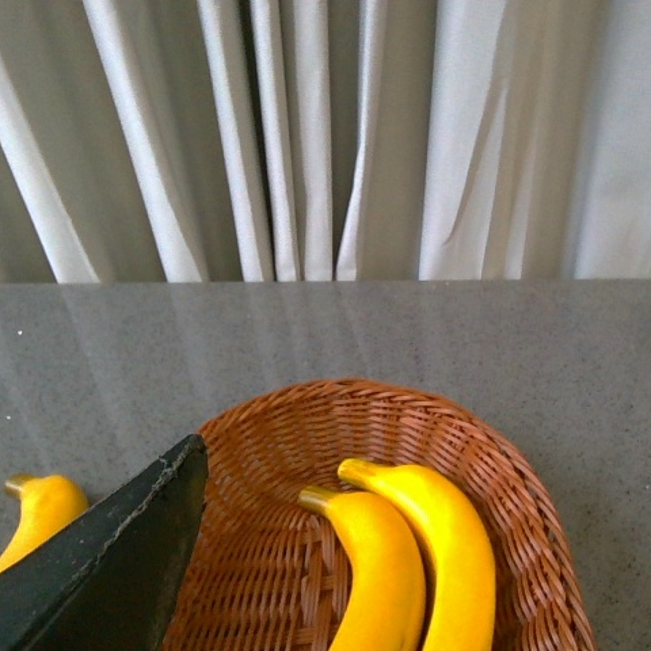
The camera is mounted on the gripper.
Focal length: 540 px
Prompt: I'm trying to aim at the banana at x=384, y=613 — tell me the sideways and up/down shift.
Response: 0.4 inches left and 6.5 inches down.

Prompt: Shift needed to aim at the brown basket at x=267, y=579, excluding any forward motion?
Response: I'd say 3.0 inches left and 8.0 inches down.

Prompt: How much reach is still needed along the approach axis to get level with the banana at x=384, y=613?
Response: 2.9 inches more.

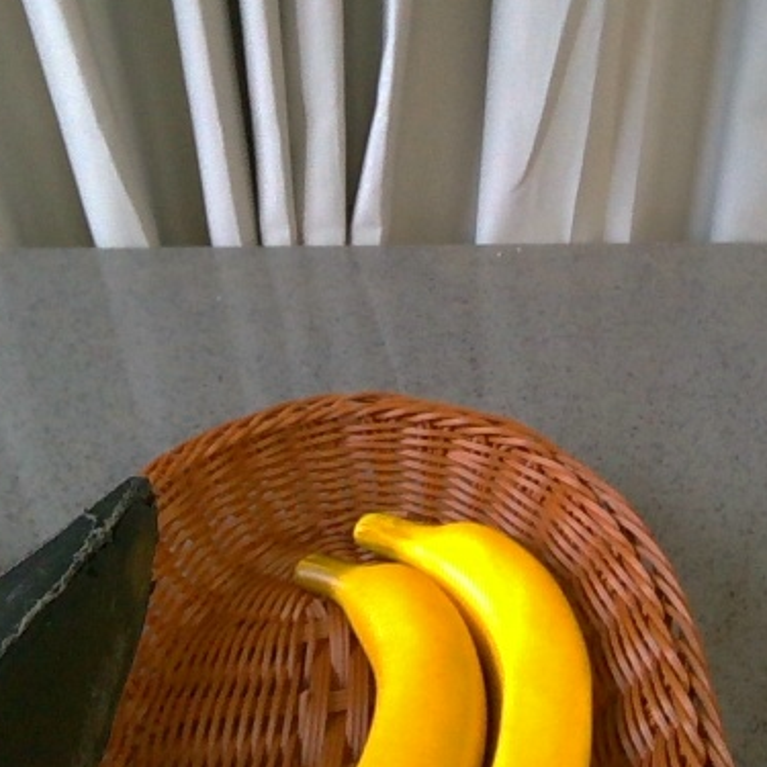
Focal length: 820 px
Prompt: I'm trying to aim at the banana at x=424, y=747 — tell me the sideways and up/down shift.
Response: 0.4 inches left and 6.5 inches down.

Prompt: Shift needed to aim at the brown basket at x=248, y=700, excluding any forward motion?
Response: I'd say 3.0 inches left and 8.1 inches down.

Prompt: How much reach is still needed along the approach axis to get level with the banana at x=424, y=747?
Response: 2.9 inches more.

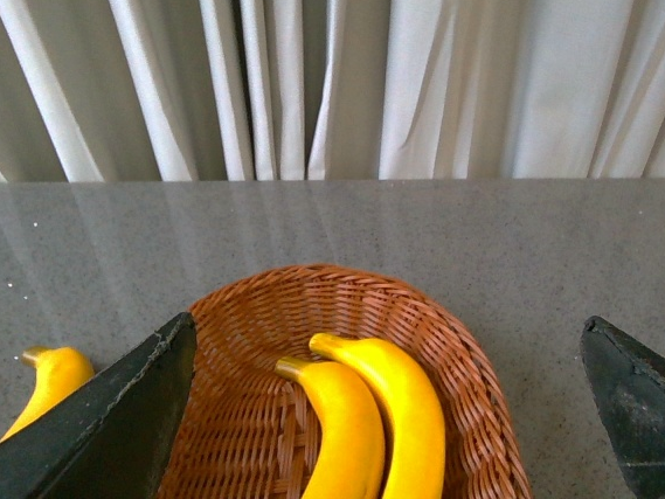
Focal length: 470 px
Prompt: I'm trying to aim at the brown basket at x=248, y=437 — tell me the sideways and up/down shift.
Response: 3.0 inches left and 8.1 inches down.

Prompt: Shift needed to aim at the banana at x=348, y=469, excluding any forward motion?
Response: I'd say 0.4 inches left and 6.5 inches down.

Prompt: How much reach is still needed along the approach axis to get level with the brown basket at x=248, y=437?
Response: 4.7 inches more.

